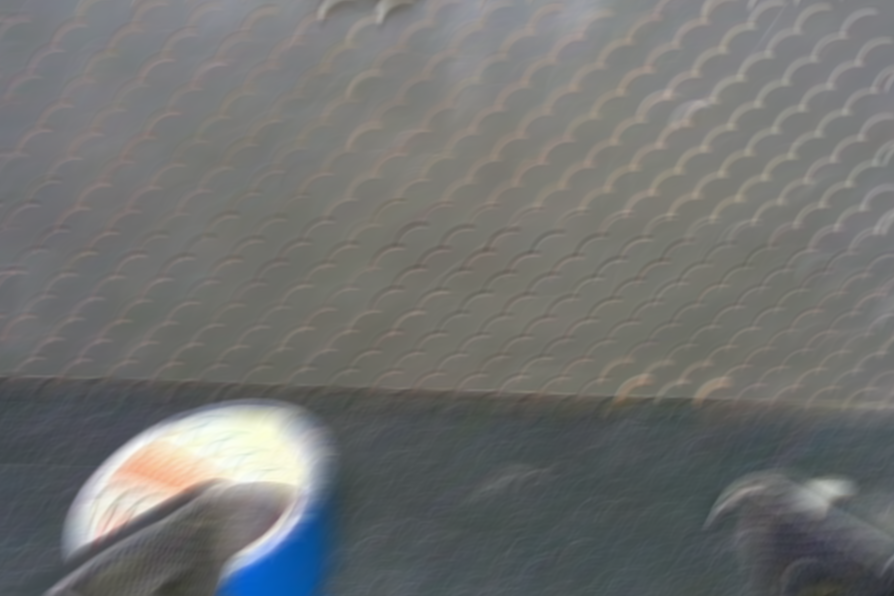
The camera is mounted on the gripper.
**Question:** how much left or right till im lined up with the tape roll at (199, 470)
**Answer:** left by 137 mm

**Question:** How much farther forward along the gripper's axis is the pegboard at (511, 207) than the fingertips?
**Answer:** approximately 232 mm

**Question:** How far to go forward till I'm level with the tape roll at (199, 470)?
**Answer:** approximately 121 mm

